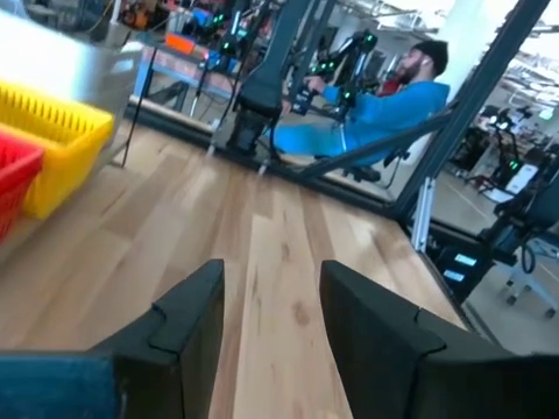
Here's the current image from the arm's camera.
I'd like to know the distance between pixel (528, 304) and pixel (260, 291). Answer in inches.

140 inches

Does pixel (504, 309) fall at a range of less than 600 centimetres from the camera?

yes

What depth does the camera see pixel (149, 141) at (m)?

0.67 metres

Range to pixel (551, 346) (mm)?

2704 millimetres

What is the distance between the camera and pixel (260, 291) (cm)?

41 centimetres

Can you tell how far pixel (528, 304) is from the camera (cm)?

324 centimetres

